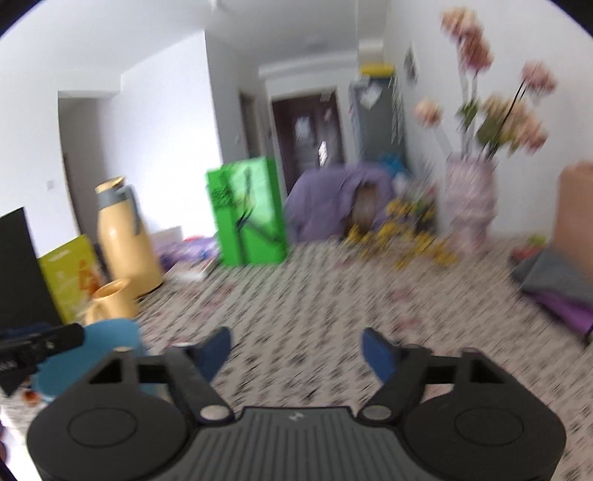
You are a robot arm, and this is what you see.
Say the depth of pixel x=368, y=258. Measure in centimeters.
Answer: Approximately 67cm.
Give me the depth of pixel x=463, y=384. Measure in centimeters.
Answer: About 6cm.
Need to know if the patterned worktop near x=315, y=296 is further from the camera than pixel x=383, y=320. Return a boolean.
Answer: True
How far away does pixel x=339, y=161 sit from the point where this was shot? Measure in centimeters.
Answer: Maybe 464cm.
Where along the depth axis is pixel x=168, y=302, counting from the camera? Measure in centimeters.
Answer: Maybe 60cm.
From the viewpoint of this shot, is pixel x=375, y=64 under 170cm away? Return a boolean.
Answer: False
